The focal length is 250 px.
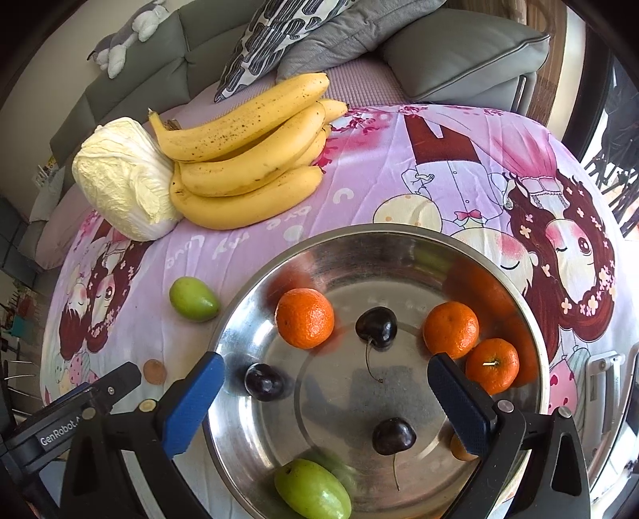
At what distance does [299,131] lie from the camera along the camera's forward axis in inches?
7.75

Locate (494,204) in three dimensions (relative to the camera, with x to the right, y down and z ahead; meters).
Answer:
(0.163, -0.074, 0.185)

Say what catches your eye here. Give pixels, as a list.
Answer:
- grey sofa (459, 52)

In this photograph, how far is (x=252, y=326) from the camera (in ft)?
0.575

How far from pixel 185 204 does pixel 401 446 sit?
0.289m

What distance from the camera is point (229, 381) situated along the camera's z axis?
6.31 inches

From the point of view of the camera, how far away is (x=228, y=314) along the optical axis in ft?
0.542

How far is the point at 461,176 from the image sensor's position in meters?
0.208

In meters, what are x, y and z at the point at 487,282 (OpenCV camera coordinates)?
(0.111, 0.000, 0.140)

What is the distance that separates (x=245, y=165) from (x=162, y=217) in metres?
0.128

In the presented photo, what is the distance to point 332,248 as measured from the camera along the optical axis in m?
0.175

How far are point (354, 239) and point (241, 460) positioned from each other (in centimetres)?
18.0

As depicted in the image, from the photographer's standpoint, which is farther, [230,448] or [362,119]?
[362,119]

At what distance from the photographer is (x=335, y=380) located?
0.163 meters

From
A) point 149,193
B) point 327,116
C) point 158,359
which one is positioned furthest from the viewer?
point 327,116

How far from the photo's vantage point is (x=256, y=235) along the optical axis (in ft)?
0.761

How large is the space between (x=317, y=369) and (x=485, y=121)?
0.382 m

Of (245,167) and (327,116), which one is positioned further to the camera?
(327,116)
